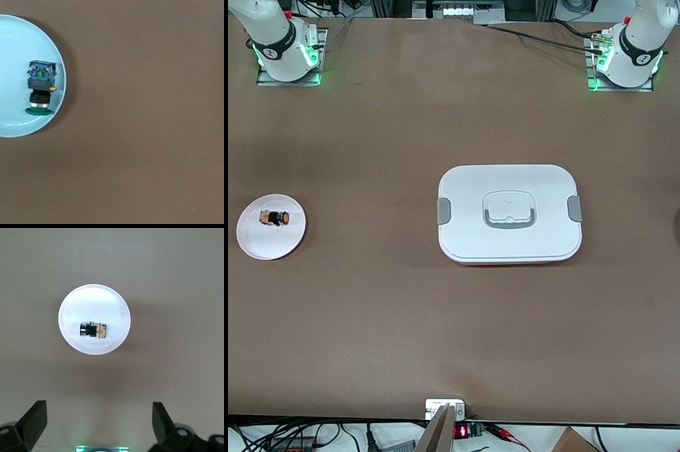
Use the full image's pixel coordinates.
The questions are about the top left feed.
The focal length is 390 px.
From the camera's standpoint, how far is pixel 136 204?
2.110 ft

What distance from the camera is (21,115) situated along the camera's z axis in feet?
2.053

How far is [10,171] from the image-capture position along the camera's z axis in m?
0.657

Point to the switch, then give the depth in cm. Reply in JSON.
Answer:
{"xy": [43, 87], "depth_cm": 58.2}

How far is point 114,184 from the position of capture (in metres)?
0.640

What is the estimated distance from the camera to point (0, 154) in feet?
2.138

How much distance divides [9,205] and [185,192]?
0.288 m

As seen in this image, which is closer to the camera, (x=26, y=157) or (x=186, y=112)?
(x=186, y=112)

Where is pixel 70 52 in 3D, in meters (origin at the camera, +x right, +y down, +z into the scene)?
(-0.060, -0.089, 0.594)

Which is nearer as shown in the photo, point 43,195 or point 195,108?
point 195,108

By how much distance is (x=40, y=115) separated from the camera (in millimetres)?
618

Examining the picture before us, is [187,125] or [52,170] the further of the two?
[52,170]

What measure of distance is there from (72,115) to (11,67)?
0.116 meters

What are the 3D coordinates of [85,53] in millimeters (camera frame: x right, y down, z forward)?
(-38, -88, 591)

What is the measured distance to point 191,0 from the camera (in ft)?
1.801

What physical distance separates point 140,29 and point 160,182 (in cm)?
24.4

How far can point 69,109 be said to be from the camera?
0.617m

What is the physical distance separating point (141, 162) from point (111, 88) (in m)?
0.127
